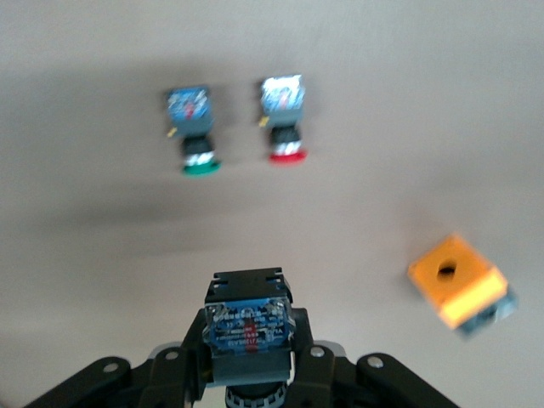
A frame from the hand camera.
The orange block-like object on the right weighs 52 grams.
> Checking: how far is the point at (152, 82) from my camera right now? I need it in inches. Use a full sentence.
From where the picture was taken, the point at (152, 82) is about 11.8 inches away.
> how far apart the point at (114, 280) and the spot at (247, 326)
I need it in inches. Use a full sentence.
The estimated distance from the spot at (247, 326) to the point at (114, 280) is 12.3 inches.
> Calculate the distance from the point at (14, 160) to the point at (429, 171). I need it in inches. Use a full sentence.
In the real scene, the point at (14, 160) and the point at (429, 171) are separated by 16.9 inches, point to point.
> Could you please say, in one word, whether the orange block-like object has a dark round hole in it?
Yes
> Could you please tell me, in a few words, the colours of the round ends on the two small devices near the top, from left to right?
Green and red
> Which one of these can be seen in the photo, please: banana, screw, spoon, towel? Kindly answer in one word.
Screw
> What's the depth of the spot at (247, 326) in this frame? I need it in inches. Use a full sentence.
The estimated depth of the spot at (247, 326) from the camera is 5.3 inches.
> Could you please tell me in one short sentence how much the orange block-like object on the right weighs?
It weighs 52 grams.
